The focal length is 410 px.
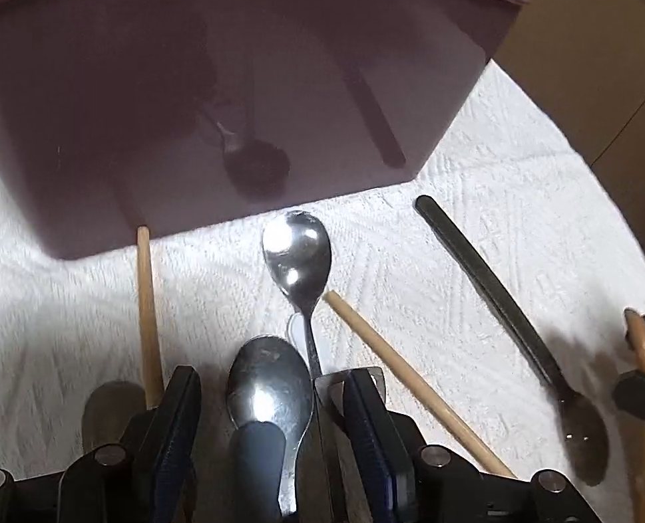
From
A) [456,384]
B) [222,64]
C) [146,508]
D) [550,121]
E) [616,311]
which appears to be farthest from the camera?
[550,121]

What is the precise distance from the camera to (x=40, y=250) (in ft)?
0.42

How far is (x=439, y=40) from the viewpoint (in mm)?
114

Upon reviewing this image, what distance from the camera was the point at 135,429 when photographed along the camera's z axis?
3.23 inches

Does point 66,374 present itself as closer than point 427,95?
Yes

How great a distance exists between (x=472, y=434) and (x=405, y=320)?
0.05 metres

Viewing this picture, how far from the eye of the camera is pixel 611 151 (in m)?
0.70

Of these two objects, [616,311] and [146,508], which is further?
[616,311]

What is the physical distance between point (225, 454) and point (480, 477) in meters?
0.08

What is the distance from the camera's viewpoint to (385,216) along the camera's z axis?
0.589ft

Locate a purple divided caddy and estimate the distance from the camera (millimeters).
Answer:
(200, 86), 93 millimeters

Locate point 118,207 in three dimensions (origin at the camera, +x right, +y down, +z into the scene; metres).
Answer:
(-0.065, -0.018, 0.119)

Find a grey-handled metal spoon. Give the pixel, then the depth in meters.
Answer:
(267, 399), 0.115 meters

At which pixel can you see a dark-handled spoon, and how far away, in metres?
(520,325), 0.169 metres

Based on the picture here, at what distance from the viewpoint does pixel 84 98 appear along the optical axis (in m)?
0.08

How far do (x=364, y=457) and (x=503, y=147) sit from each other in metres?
0.22

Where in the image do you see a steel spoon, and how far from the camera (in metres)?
(297, 252), 0.152 metres

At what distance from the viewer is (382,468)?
7.7 cm

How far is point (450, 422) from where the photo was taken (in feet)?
0.46

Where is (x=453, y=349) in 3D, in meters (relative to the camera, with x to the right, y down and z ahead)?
(0.053, 0.035, 0.157)

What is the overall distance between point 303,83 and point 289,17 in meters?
0.02
